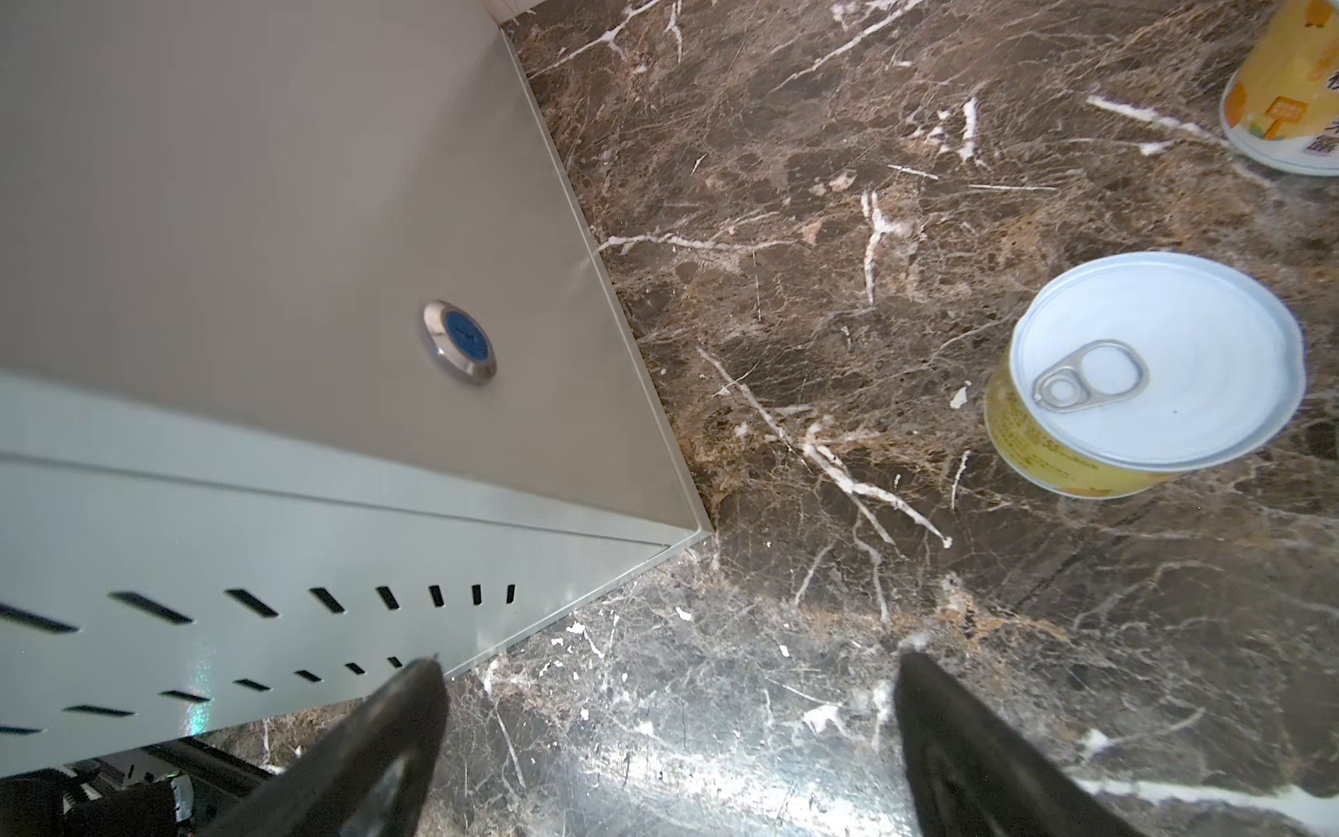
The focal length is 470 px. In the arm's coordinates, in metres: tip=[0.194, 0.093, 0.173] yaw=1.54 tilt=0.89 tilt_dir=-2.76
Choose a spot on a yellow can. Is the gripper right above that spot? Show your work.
Yellow can: pixel (1151, 376)
Spot straight below the gripper: (808, 622)
Gap right in the image ≈ 0.133 m
Gap up in the image ≈ 0.080 m
Image right, in the arm's axes = (cos(yaw), sin(yaw)) = (cos(1.54), sin(1.54)) = (0.031, 1.000)
Image up, in the arm's axes = (-sin(yaw), cos(yaw)) = (-1.000, 0.031)
Move = gap right × image right + gap up × image up = 0.133 × (0.031, 1.000) + 0.080 × (-1.000, 0.031) = (-0.076, 0.135) m
New position = tip + move = (0.194, 0.093) + (-0.076, 0.135) = (0.118, 0.228) m
Distance to move = √((-0.076)² + 0.135²) = 0.155 m
Lined up (within 0.02 m)? 0.155 ≥ 0.02, so no
